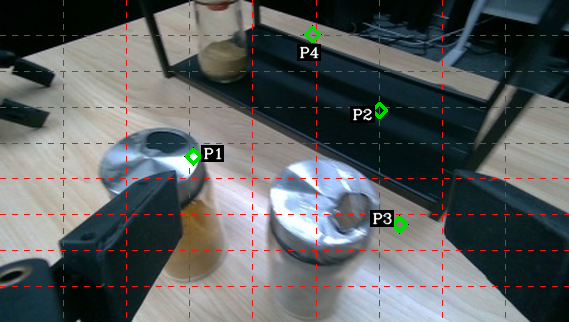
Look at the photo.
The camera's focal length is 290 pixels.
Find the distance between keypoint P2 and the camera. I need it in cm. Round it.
35cm
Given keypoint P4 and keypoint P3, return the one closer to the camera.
keypoint P3
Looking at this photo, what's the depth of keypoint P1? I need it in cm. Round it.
15cm
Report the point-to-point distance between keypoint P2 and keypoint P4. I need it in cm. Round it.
24cm
